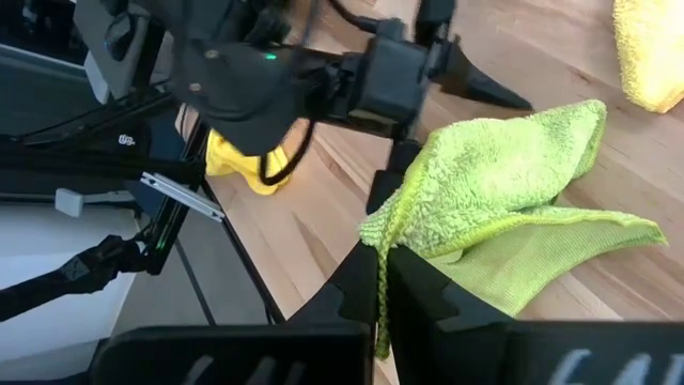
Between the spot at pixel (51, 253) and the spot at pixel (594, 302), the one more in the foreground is the spot at pixel (594, 302).
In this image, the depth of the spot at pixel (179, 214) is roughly 28.3 inches.
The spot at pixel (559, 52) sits 11.6 inches from the camera.
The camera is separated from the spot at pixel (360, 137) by 17.0 inches.
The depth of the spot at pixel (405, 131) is 9.0 inches.
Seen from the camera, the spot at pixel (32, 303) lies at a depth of 22.8 inches.
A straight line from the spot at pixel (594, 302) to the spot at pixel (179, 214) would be 28.0 inches long.
